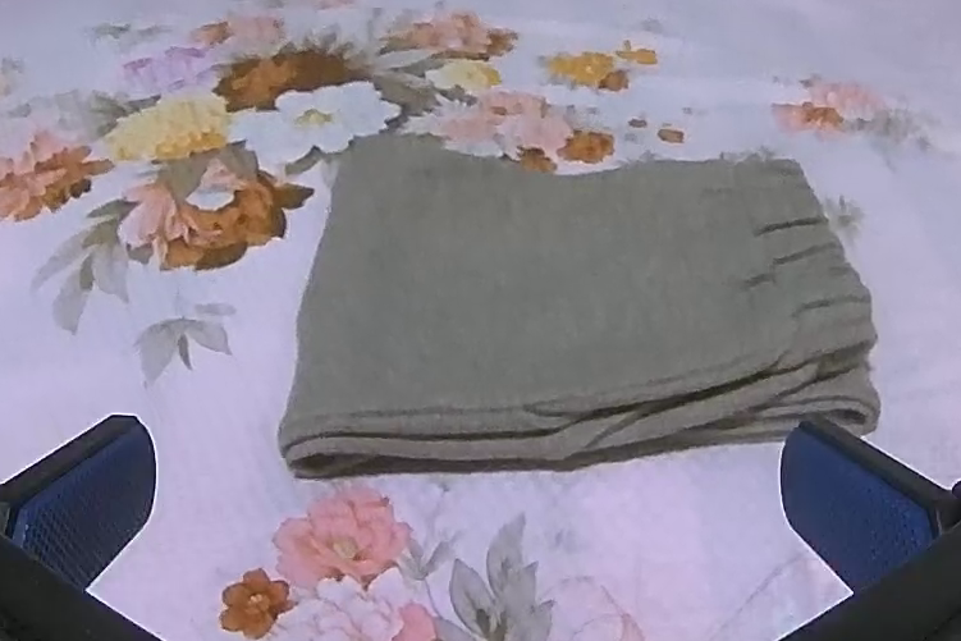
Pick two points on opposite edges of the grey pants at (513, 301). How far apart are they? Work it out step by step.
Real size ≈ 29.9 cm
Edge pixels: (299, 309), (868, 290)
Size in pixels = √((868 - 299)² + (309 - 290)²) = 569 px
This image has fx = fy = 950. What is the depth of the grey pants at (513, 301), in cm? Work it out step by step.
Distance = focal length × real size / size in pixels = 950 × 29.9 / 569 = 49.9 cm
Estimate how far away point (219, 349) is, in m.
0.515
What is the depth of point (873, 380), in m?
0.490
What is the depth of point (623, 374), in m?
0.445
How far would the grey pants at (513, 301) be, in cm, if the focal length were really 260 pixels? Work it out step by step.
Distance = focal length × real size / size in pixels = 260 × 29.9 / 569 = 13.7 cm
